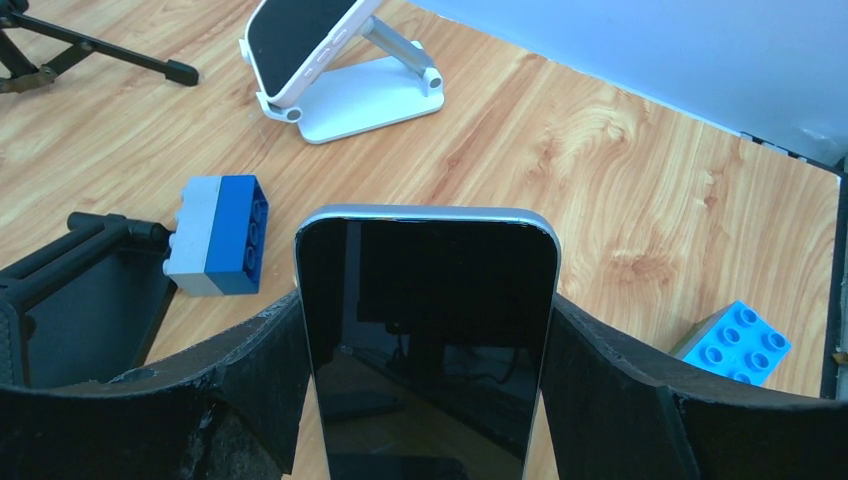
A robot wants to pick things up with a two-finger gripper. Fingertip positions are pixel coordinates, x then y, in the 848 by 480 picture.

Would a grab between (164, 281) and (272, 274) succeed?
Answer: Yes

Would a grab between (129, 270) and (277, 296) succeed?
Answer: No

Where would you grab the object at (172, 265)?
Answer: [[161, 210], [299, 231]]

